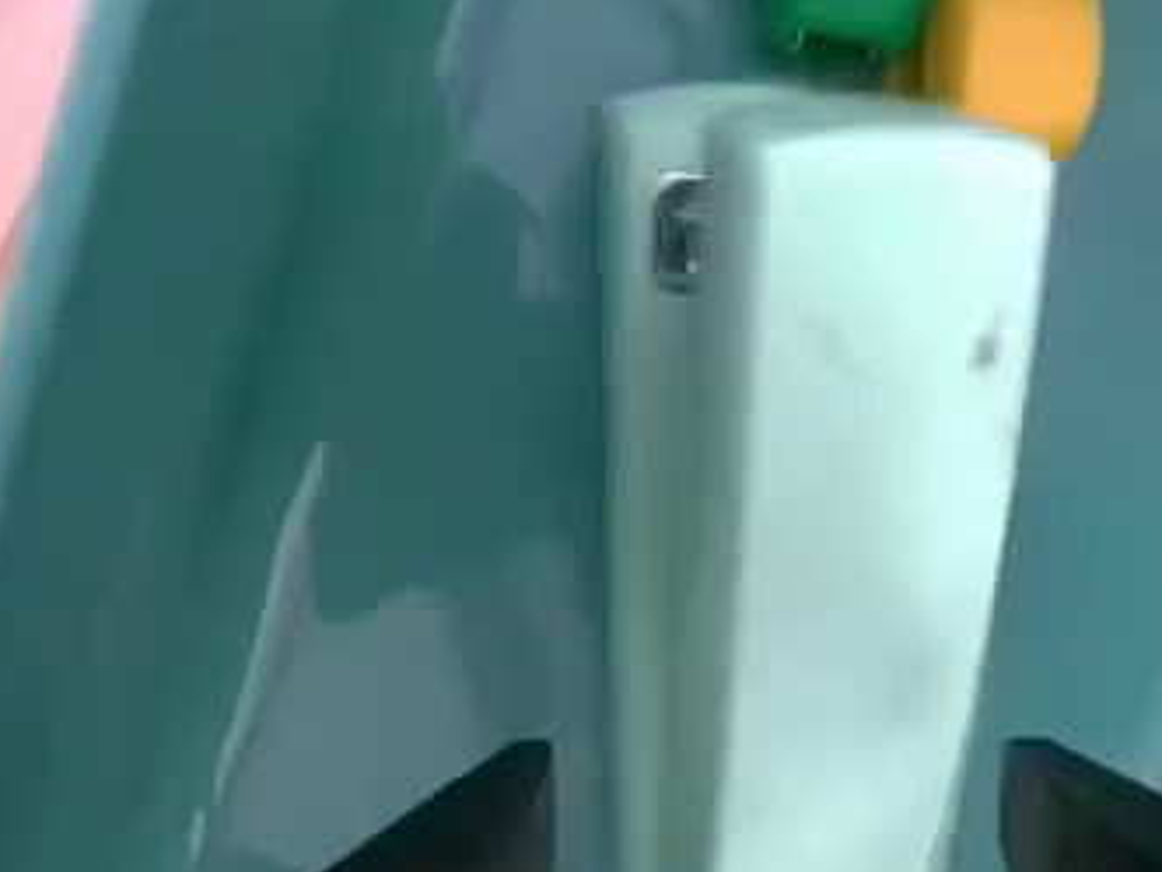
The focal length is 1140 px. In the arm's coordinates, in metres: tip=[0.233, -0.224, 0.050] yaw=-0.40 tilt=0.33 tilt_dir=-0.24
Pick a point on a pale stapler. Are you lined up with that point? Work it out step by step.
Pale stapler: pixel (817, 569)
Going straight down, the gripper lands at: (771, 776)
Error right in the picture ≈ 0.003 m
Error up in the picture ≈ 0.021 m
Picture right, in the arm's axes = (cos(yaw), sin(yaw)) = (cos(-0.40), sin(-0.40)) = (0.921, -0.389)
Picture up, in the arm's axes = (-sin(yaw), cos(yaw)) = (0.389, 0.921)
Move = error right × picture right + error up × picture up = 0.003 × (0.921, -0.389) + 0.021 × (0.389, 0.921) = (0.011, 0.018) m
New position = tip + move = (0.233, -0.224) + (0.011, 0.018) = (0.244, -0.206) m
Distance to move = √(0.011² + 0.018²) = 0.021 m
Lined up (within 0.02 m)? 0.021 ≥ 0.02, so no
